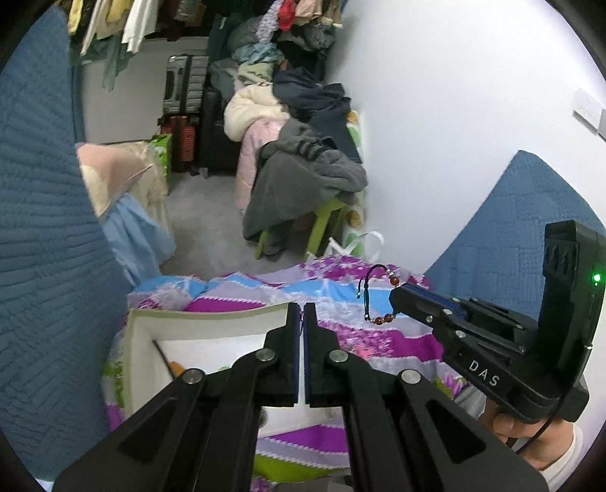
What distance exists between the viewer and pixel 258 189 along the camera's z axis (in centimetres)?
87.9

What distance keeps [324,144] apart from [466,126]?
509 millimetres

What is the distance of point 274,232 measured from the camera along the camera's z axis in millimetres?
975

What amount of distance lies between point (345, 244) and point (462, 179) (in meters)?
0.551

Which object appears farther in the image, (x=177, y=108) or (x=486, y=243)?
(x=177, y=108)

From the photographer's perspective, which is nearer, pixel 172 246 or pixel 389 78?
pixel 172 246

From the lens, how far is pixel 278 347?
0.284 ft

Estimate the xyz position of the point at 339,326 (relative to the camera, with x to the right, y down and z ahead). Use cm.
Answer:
(7.7, 14.8, 43.2)

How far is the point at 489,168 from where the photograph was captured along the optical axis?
1.432 feet

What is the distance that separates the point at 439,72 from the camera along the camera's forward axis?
19.93 inches

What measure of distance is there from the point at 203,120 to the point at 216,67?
0.432 m

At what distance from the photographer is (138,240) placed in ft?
1.378

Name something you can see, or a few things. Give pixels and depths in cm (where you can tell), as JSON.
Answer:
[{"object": "open white box", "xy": [212, 329], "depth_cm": 32.2}, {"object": "bracelet", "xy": [381, 319]}]

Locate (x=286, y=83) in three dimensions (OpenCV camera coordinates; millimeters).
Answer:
(-62, -750, 857)

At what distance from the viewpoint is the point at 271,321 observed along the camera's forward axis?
35.3 cm

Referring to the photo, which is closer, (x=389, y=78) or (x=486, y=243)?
(x=486, y=243)

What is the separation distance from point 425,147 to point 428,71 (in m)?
0.309

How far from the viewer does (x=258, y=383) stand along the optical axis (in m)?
0.067
